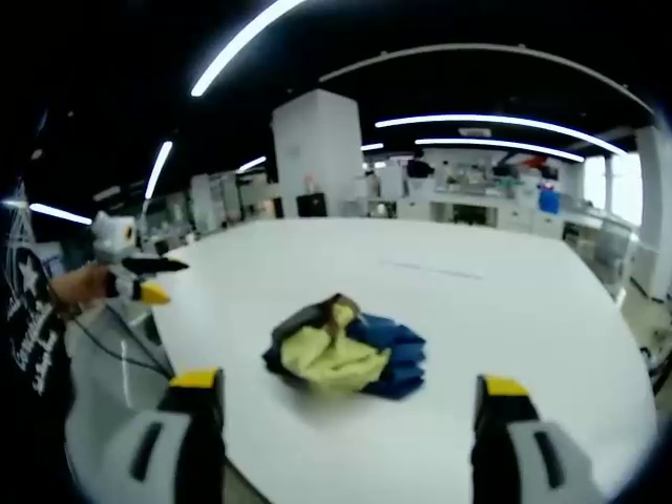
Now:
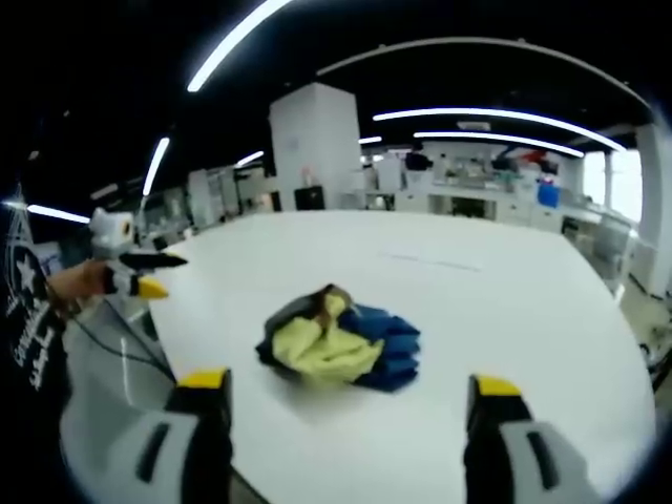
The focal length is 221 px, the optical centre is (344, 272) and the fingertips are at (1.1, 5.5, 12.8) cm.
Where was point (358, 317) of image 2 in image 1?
[365, 326]
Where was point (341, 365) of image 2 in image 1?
[350, 374]
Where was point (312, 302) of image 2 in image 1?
[320, 312]
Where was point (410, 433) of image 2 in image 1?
[416, 438]
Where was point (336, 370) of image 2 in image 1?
[345, 378]
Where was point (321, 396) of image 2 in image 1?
[329, 404]
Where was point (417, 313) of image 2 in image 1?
[422, 321]
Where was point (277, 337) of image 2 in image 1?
[286, 346]
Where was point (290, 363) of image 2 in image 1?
[299, 372]
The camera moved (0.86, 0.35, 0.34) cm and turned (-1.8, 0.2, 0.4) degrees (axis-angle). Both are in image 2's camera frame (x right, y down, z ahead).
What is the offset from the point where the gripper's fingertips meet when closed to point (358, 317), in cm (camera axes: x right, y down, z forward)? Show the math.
Same point in image 1: (365, 326)
Lens distortion: small
Without the rotation = (365, 326) rotated by (1.8, -0.2, -0.4) degrees = (364, 319)
Parallax in x = 364 − 358 = 6 px, too small to triangulate
Estimated depth ≈ 27.4 cm
Right of the camera = (x − centre x) × depth / focal length = (358 − 344) × 27.4 / 221 = 1.7 cm
Down from the camera = (y − centre y) × depth / focal length = (317 − 272) × 27.4 / 221 = 5.6 cm
Offset = (right, down, depth) − fingertips = (1.7, 5.6, 27.4) − (1.1, 5.5, 12.8) = (0.6, 0.1, 14.6) cm
If I closed now, would that point be between the fingertips? no
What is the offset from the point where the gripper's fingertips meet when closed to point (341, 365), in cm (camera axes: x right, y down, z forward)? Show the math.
Same point in image 1: (350, 374)
Lens distortion: small
Without the rotation = (350, 374) rotated by (1.8, -0.2, -0.4) degrees = (350, 366)
Parallax in x = 350 − 341 = 9 px, too small to triangulate
Estimated depth ≈ 21.9 cm
Right of the camera ≈ -0.3 cm
Down from the camera ≈ 9.9 cm
Offset = (right, down, depth) − fingertips = (-0.3, 9.9, 21.9) − (1.1, 5.5, 12.8) = (-1.4, 4.4, 9.1) cm
If I closed now, would that point be between the fingertips? no
